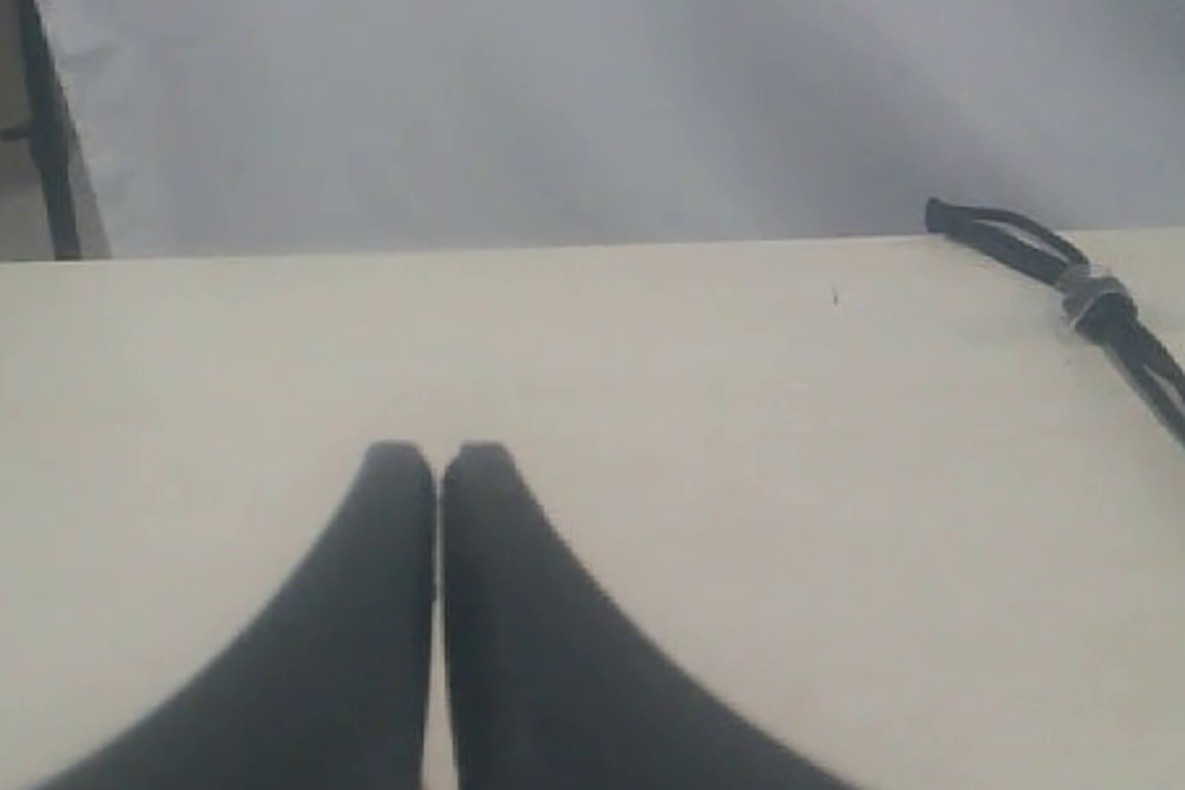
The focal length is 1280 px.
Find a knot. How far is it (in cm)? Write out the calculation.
Pixel: (1099, 307)
Edges: (1068, 317), (1119, 280)
Size in pixels = √((1119 − 1068)² + (317 − 280)²) = 63 px
Real size ≈ 2.8 cm
Depth = focal length × real size / size in pixels = 1280 × 2.8 / 63 = 56.9 cm
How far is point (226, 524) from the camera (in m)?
0.490
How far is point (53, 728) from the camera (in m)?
0.395
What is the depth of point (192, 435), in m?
0.549
